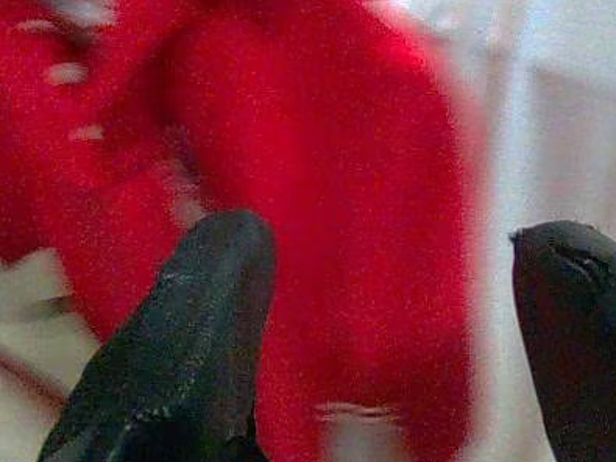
What's the camera depth reading for the point at 170,339? Reply in plain English. Answer: The distance between the camera and the point at 170,339 comes out to 6.9cm.
Is the camera more than 20cm away from the point at 172,189? Answer: yes
I want to know how far the point at 373,89 is from the camera. Reply in plain English. Answer: The scene depth at the point at 373,89 is 21.3cm.
the depth at the point at 587,153? Reply in plain English. Answer: In camera coordinates, the point at 587,153 has a depth of 28.8cm.
what depth is the point at 92,381 at
Reply in plain English. Answer: Seen from the camera, the point at 92,381 lies at a depth of 6.7cm.
How far is it from the point at 373,89 over to the point at 587,153? Reply in plain English. Answer: The straight-line distance between the point at 373,89 and the point at 587,153 is 13.1cm.
Need depth of the point at 579,306 from the camera. Reply in plain English. Answer: The distance from the camera to the point at 579,306 is 7.6cm.
how far away is the point at 509,169 from the camera in this shot
Reply in plain English. Answer: As far as I can tell, the point at 509,169 is 31.5cm from the camera.
